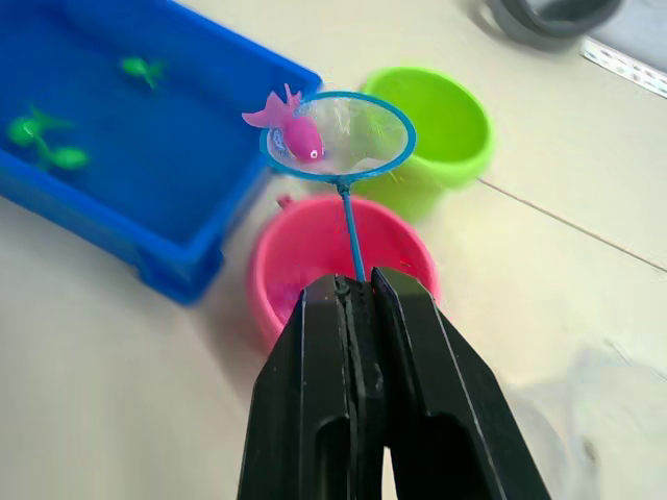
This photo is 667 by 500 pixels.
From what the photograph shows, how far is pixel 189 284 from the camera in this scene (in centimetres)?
26.4

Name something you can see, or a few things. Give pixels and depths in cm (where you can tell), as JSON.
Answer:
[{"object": "net", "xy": [339, 134]}, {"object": "pink fish", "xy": [293, 129], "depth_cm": 20.5}]

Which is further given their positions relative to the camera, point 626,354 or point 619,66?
point 619,66

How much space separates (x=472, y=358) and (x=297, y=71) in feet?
0.962

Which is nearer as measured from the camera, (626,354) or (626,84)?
(626,354)

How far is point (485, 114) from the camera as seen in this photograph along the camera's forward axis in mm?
324

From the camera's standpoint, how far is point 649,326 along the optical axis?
0.372 meters

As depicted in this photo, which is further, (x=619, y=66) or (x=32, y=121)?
(x=619, y=66)

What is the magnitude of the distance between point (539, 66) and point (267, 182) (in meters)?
0.447

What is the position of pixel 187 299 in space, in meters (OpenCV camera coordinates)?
(-0.100, 0.036, 0.276)

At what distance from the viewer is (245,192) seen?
0.256 m

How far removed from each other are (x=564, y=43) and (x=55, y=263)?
26.16 inches

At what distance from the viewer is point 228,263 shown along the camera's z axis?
299 mm

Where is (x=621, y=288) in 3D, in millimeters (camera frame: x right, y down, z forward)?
(278, 40, 388)

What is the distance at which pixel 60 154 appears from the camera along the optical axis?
29.0 cm

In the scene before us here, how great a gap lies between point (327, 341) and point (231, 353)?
0.228 m

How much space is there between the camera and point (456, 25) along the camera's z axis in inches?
21.94

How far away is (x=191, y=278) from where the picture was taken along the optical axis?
254mm
